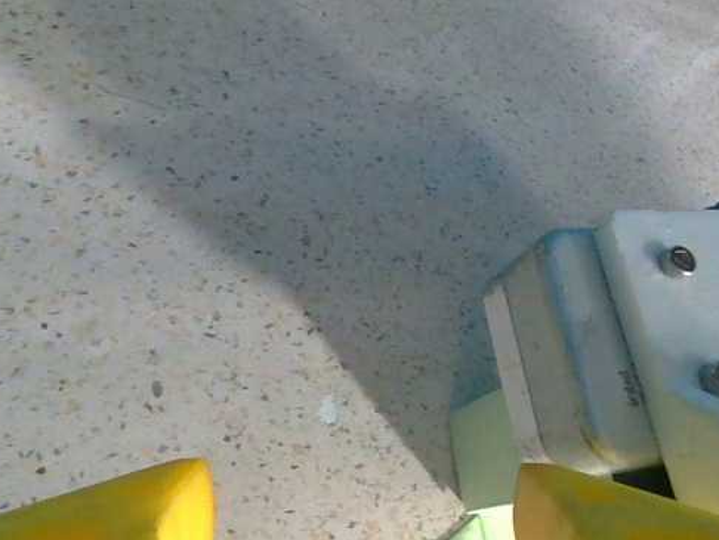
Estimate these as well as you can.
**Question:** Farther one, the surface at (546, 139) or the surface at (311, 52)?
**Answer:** The surface at (546, 139)

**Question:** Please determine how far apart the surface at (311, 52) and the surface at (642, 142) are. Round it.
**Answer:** About 24 centimeters

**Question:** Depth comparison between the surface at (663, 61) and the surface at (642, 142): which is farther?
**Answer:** The surface at (663, 61)

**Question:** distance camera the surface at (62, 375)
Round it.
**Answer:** About 18 centimeters

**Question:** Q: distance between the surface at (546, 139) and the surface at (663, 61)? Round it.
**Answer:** About 18 centimeters

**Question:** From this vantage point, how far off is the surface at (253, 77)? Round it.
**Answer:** About 26 centimeters

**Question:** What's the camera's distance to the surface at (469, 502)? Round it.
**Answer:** About 22 centimeters

